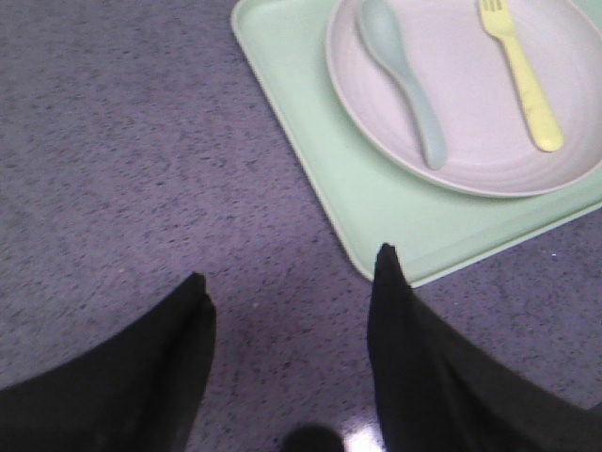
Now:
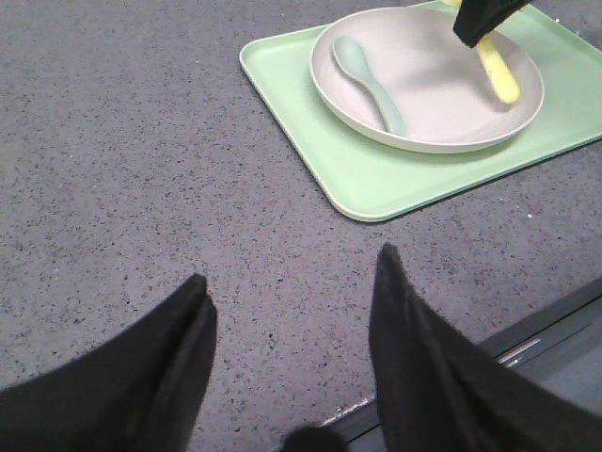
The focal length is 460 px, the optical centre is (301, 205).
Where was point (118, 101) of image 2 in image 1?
[73, 82]
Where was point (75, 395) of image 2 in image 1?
on the gripper
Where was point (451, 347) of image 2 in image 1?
on the gripper
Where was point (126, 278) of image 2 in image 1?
hidden
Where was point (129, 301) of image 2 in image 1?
hidden
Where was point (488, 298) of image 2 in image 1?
hidden
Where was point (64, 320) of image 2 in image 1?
hidden
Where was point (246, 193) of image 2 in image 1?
[244, 237]
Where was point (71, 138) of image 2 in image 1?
[13, 143]
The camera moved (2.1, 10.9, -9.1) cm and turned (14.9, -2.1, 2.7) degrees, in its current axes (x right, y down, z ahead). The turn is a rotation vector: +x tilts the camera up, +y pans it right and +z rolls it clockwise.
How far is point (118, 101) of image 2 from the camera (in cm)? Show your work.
Same point in image 1: (73, 82)
Lens distortion: small
Without the rotation = (73, 82) rotated by (-14.9, 2.1, -2.7) degrees = (98, 215)
Parallax in y = 215 - 101 = 114 px
Pixels from centre = 215 - 205 = 10 px
Depth = (focal length * move down - pixels from centre * move ahead) / parallax = (460 * 10.9 - 10 * (-9.1)) / 114 = (5014 - (-91)) / 114 = 5105 / 114 = 44.8 cm
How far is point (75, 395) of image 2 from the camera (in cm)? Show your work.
Same point in image 1: it moves with the camera, so can't triangulate
Depth by eye ≈ 6.7 cm
